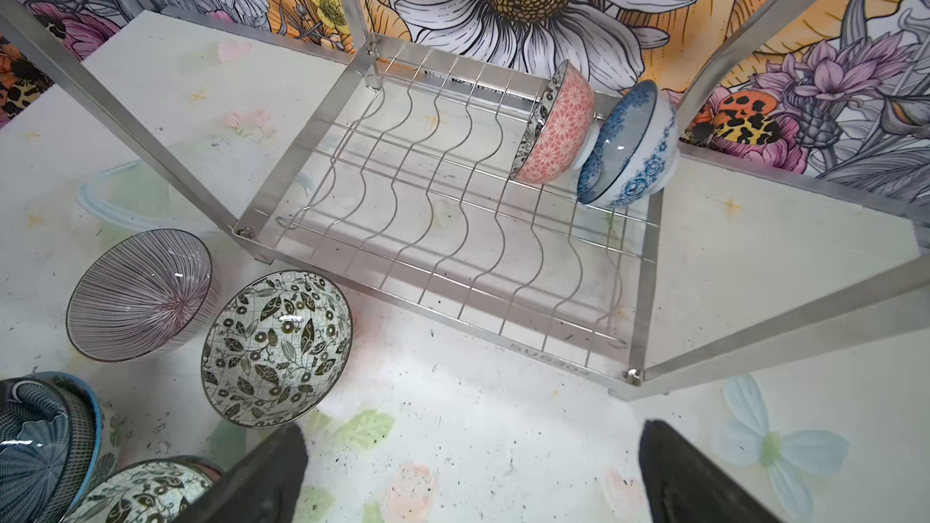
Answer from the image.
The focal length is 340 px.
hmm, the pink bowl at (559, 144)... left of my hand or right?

right

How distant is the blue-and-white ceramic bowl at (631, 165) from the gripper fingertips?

about 0.255 m

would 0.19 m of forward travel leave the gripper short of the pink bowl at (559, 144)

yes

